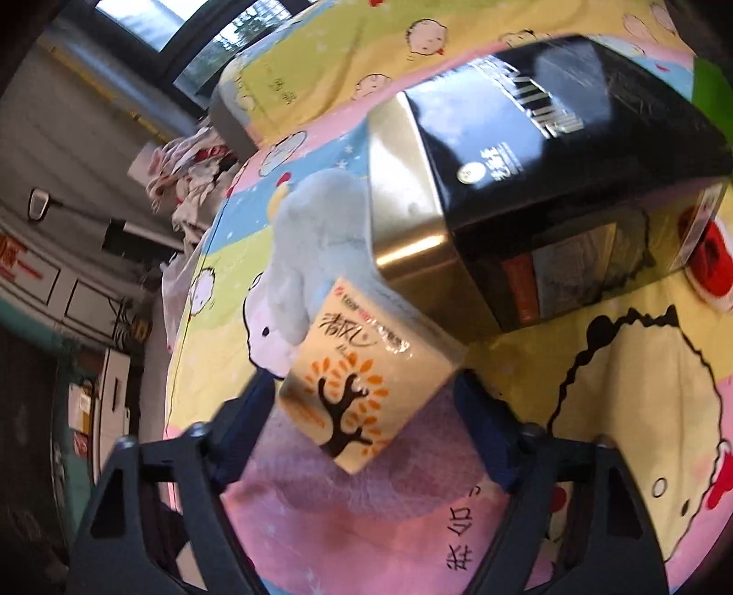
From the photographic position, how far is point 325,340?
0.324 ft

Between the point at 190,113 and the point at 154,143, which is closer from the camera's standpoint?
the point at 154,143

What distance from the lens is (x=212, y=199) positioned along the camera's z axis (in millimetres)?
538

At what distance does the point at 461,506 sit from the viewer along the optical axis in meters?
0.106

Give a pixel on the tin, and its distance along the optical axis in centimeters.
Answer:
[526, 151], 6.5 centimeters

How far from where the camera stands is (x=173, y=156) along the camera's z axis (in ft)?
1.522

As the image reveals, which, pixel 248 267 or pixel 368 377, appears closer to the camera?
pixel 368 377

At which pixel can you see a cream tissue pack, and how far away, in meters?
(361,366), 0.093 meters

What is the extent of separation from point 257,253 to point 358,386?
0.246m

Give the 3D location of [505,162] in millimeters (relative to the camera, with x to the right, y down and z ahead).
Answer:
(40, -40, 68)

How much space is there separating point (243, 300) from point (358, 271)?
187mm

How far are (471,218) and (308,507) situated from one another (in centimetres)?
18.8

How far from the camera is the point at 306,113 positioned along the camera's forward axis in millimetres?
419

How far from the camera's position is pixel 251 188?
0.382 m

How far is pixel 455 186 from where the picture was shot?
0.250 ft

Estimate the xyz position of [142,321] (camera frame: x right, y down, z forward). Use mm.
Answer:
(-1706, 165, 1623)

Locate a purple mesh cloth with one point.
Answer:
(366, 503)

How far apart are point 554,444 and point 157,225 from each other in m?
1.434

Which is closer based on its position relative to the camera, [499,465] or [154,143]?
[499,465]

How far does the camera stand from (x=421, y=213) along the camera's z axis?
0.080m
